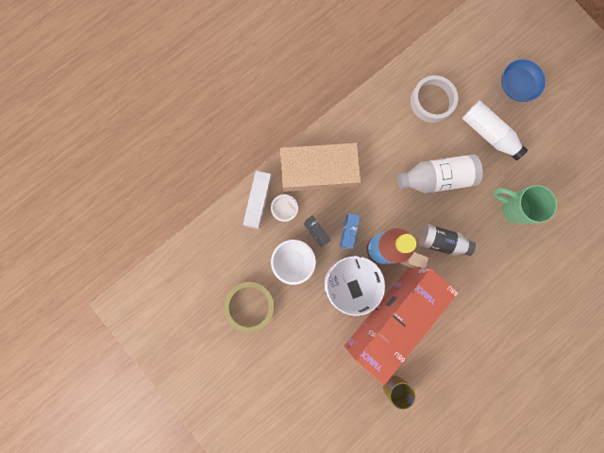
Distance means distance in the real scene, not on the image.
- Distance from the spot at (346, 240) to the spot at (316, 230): 0.074 meters
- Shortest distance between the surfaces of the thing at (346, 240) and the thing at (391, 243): 0.032 meters
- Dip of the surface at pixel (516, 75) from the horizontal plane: 0°
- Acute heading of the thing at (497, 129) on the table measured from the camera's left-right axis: 43°
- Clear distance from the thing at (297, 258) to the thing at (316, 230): 0.019 meters
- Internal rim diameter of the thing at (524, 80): 0.090 meters
